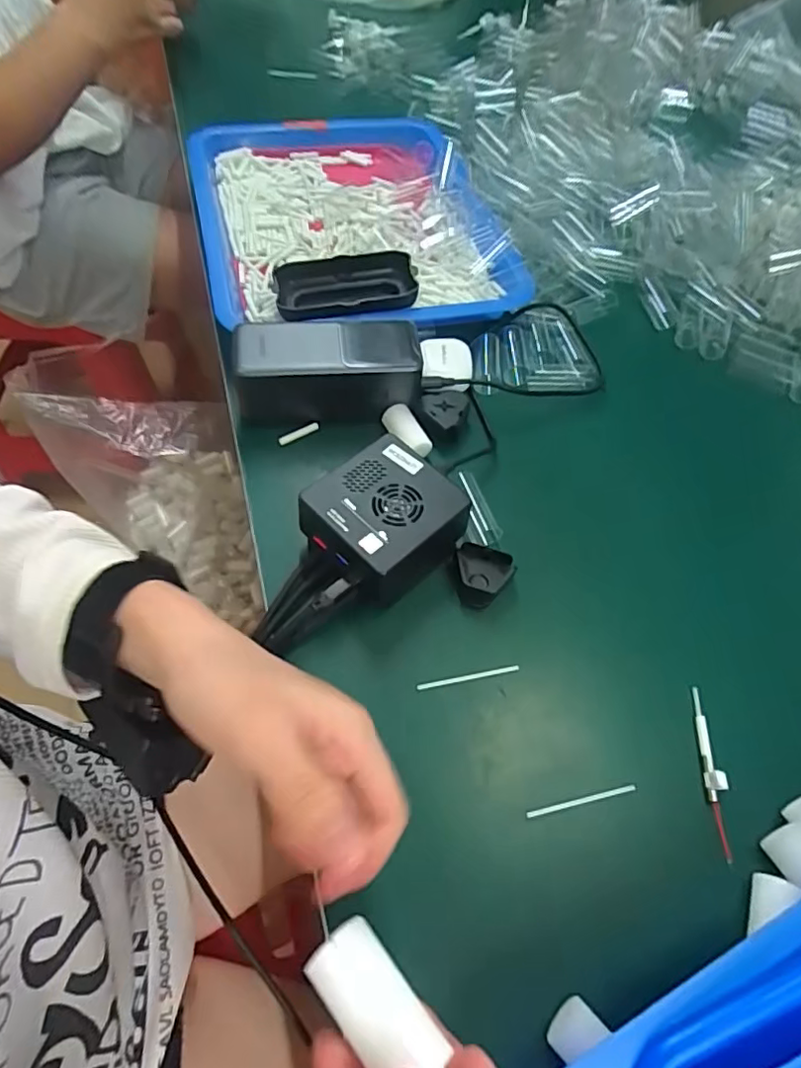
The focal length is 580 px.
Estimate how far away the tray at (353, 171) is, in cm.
53.8
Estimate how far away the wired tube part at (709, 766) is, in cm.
30.9
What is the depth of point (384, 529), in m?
0.327
